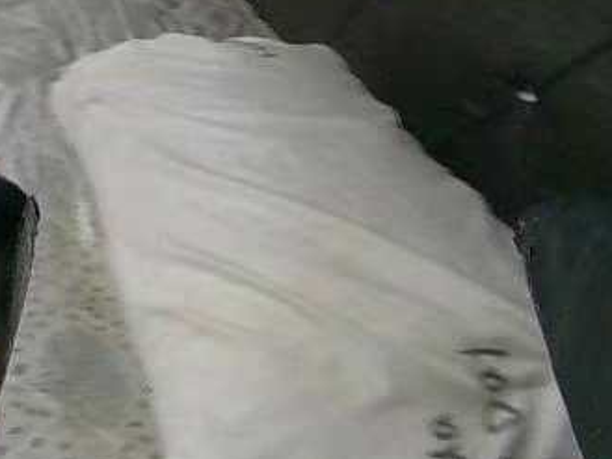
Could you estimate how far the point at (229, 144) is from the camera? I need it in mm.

618 mm

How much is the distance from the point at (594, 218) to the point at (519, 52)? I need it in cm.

69.6 cm

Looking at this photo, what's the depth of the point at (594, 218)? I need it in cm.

9.3 cm

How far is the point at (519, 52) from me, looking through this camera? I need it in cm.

74.6 cm

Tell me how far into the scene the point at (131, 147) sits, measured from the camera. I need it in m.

0.651 m

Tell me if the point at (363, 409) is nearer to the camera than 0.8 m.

yes

